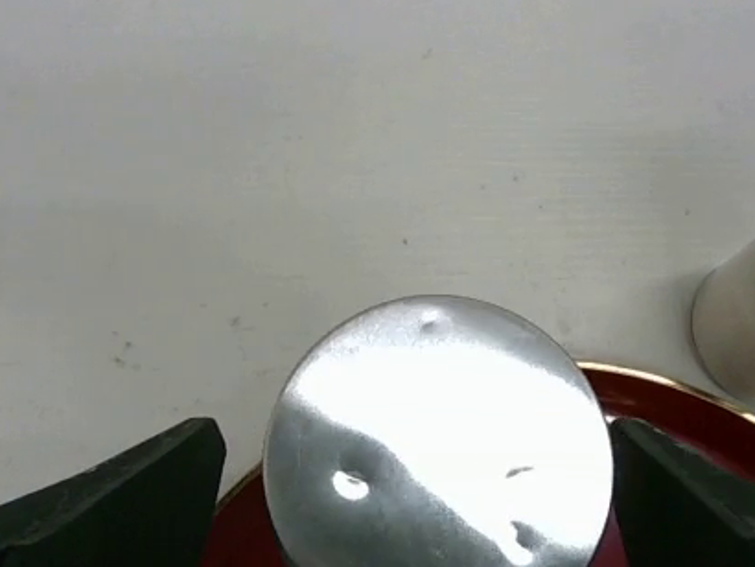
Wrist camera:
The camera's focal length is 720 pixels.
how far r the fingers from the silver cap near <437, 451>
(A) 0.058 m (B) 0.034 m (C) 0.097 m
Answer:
B
